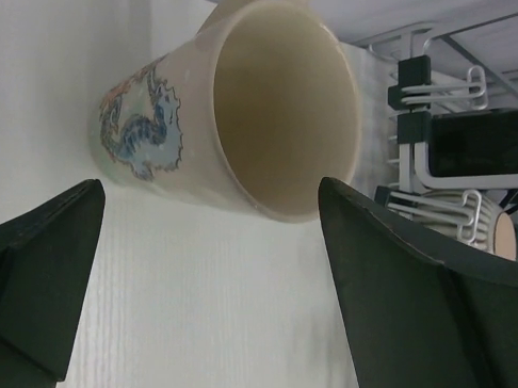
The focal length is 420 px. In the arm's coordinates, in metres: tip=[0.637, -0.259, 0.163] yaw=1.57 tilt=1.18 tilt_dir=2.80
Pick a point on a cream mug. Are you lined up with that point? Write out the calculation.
Cream mug: pixel (212, 151)
Spot straight below the gripper: (74, 200)
Error right in the picture ≈ -0.002 m
Error up in the picture ≈ 0.013 m
Picture right, in the arm's axes = (cos(yaw), sin(yaw)) = (cos(1.57), sin(1.57)) = (0.001, 1.000)
Picture up, in the arm's axes = (-sin(yaw), cos(yaw)) = (-1.000, 0.001)
Move = error right × picture right + error up × picture up = -0.002 × (0.001, 1.000) + 0.013 × (-1.000, 0.001) = (-0.013, -0.002) m
Goal = tip + move = (0.637, -0.259) + (-0.013, -0.002) = (0.624, -0.261) m
Length of the move = √((-0.013)² + (-0.002)²) = 0.013 m
Lined up (within 0.02 m)? 0.013 < 0.02, so yes
